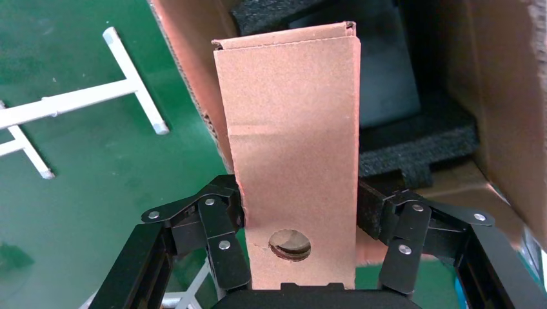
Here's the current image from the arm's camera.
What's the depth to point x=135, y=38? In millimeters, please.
roughly 1197 mm
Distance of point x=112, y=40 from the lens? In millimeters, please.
roughly 1216 mm
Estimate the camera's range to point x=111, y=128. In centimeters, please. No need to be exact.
roughly 146 cm
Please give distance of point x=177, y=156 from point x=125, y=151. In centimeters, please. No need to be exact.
roughly 31 cm
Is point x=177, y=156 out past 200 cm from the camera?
nope
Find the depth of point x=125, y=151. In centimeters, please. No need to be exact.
roughly 150 cm
